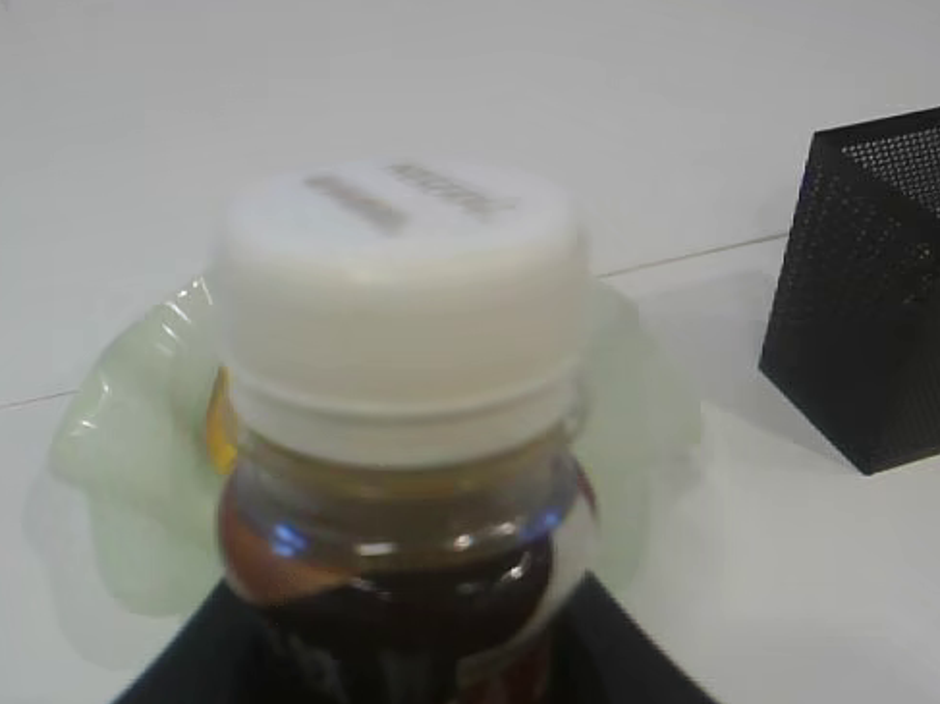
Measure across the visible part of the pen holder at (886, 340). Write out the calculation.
Physical size ≈ 12.7 cm
Edges: (884, 120), (884, 467)
Apparent size = 467 − 120 = 347 px
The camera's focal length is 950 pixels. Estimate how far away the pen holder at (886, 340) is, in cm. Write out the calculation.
Distance from the camera = focal length × physical size / apparent size = 950 × 12.7 / 347 = 34.8 cm
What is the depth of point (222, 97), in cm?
67.6
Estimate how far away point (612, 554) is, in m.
0.336
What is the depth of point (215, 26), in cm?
79.5
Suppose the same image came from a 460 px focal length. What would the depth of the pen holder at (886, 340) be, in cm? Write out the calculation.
Distance from the camera = focal length × physical size / apparent size = 460 × 12.7 / 347 = 16.8 cm
